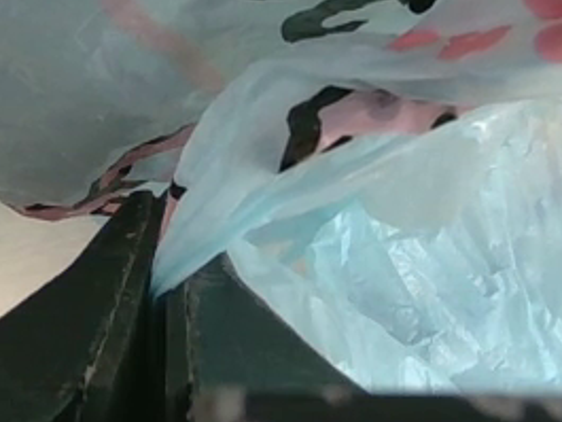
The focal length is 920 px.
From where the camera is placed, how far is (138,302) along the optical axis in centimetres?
10.3

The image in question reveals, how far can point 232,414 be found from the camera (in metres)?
0.033

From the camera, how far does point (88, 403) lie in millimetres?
72

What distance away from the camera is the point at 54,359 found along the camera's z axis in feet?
0.271

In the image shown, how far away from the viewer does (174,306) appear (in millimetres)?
102

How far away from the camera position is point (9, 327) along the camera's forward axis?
0.299ft

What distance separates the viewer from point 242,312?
0.098 metres

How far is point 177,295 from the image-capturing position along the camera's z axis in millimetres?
104
